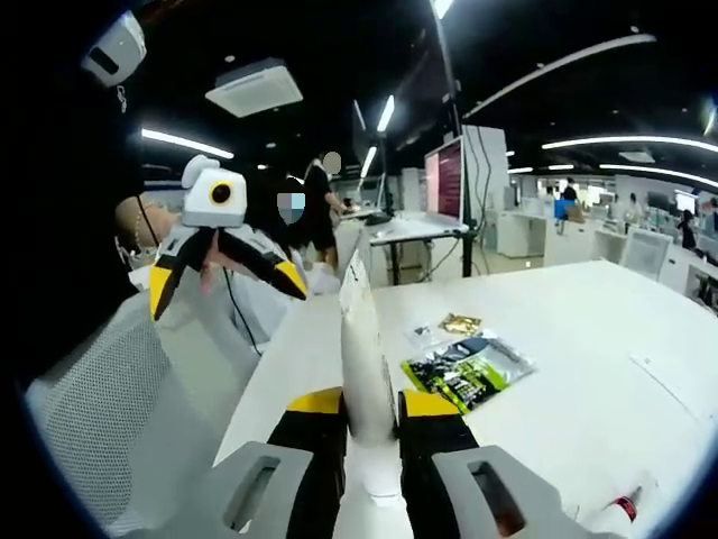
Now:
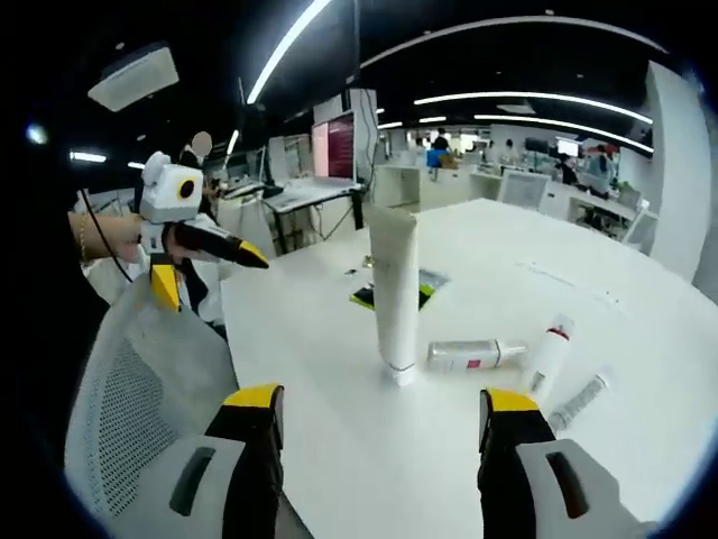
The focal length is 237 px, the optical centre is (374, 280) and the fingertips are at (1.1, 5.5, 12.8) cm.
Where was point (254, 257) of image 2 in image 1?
[289, 282]
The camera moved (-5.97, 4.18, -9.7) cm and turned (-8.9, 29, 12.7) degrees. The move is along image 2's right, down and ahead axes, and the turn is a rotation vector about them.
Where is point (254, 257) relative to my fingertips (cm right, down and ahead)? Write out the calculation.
Match in image 1: (289, 282)
Lens distortion: small
Corrected for the turn = (289, 282) rotated by (8.9, -29, -12.7) degrees = (103, 282)
Disparity in x = 103 - 254 = -151 px
Pixels from centre = 103 - 374 = -271 px
Depth = (focal length × move right - pixels from centre × move ahead) / disparity = (237 × (-5.97) - (-271) × (-9.7)) / (-151) = (-1414.89 - 2628.7) / (-151) = -4043.59 / (-151) = 26.8 cm
Right of the camera ≈ -15.0 cm
Down from the camera ≈ -2.8 cm
Offset = (right, down, depth) - fingertips = (-15.0, -2.8, 26.8) - (1.1, 5.5, 12.8) = (-16.1, -8.3, 14.0) cm
Between the fingers? no
